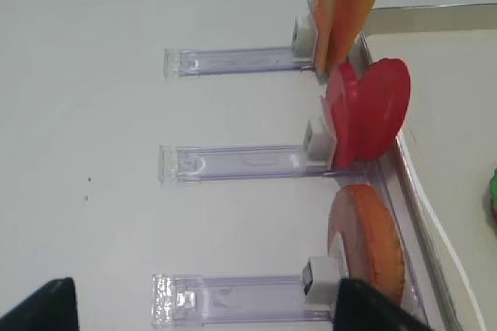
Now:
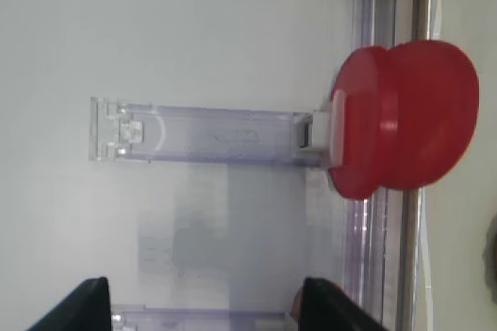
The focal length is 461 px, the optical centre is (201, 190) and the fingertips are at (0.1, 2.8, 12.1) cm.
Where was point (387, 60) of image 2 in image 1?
[349, 71]
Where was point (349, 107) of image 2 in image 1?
[334, 113]
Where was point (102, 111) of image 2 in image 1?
[166, 153]
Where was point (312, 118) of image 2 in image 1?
[310, 121]
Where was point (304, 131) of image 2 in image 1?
[308, 138]
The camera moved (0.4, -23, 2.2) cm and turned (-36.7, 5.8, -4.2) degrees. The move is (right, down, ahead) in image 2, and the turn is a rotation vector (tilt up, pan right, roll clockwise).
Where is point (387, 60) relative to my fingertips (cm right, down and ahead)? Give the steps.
In image 1: (349, 71)
Lens distortion: small
Corrected for the turn = (349, 71) rotated by (36.7, -5.8, 4.2) degrees = (385, -347)
Parallax in y = -347 - 60 = -407 px
Pixels from centre = -347 - 190 = -537 px
Depth = (focal length * move down - pixels from centre * move ahead) / parallax = (461 * (-23) - (-537) * 2.2) / (-407) = (-10603 - (-1181.4)) / (-407) = -9421.6 / (-407) = 23.1 cm
Right of the camera ≈ 9.2 cm
Down from the camera ≈ -6.4 cm
Offset = (right, down, depth) - fingertips = (9.2, -6.4, 23.1) - (0.1, 2.8, 12.1) = (9.1, -9.2, 11.0) cm
Would the fingertips close on that exact spot? no
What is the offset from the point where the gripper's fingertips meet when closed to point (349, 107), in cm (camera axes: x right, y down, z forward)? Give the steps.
In image 1: (334, 113)
Lens distortion: small
Corrected for the turn = (334, 113) rotated by (36.7, -5.8, 4.2) degrees = (347, -265)
Parallax in y = -265 - 107 = -372 px
Pixels from centre = -265 - 190 = -455 px
Depth = (focal length * move down - pixels from centre * move ahead) / parallax = (461 * (-23) - (-455) * 2.2) / (-372) = (-10603 - (-1001)) / (-372) = -9602 / (-372) = 25.8 cm
Right of the camera = (x - centre x) * depth / focal length = (349 - 201) * 25.8 / 461 = 8.3 cm
Down from the camera = (y - centre y) * depth / focal length = (107 - 190) * 25.8 / 461 = -4.6 cm
Offset = (right, down, depth) - fingertips = (8.3, -4.6, 25.8) - (0.1, 2.8, 12.1) = (8.2, -7.4, 13.7) cm
Would the fingertips close on that exact spot? no
